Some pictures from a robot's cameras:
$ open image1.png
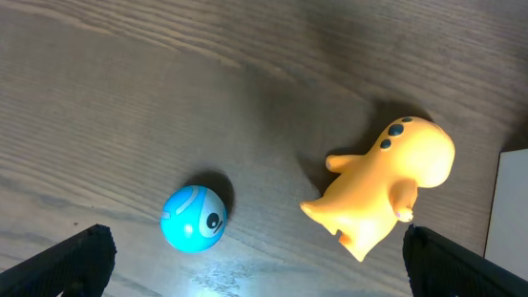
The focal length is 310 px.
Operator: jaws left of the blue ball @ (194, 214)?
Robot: No.
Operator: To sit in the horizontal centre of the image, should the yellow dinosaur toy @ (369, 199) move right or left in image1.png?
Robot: left
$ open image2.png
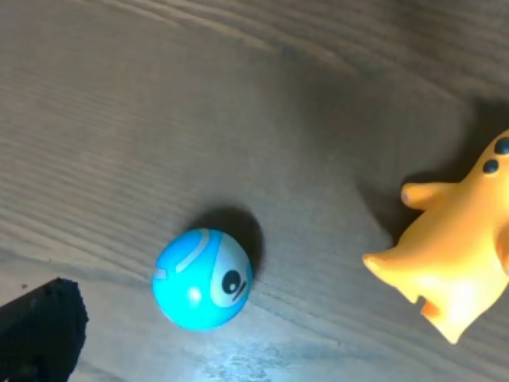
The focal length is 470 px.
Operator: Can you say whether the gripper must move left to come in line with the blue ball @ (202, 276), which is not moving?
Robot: Yes.
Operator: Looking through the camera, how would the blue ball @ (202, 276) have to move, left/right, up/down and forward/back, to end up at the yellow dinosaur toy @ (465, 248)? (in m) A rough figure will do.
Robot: right 0.15, up 0.02 and back 0.00
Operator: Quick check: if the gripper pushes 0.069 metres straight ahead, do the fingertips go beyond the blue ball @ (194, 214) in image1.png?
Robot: No.
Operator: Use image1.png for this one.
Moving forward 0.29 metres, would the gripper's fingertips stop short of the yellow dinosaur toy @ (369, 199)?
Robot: No.
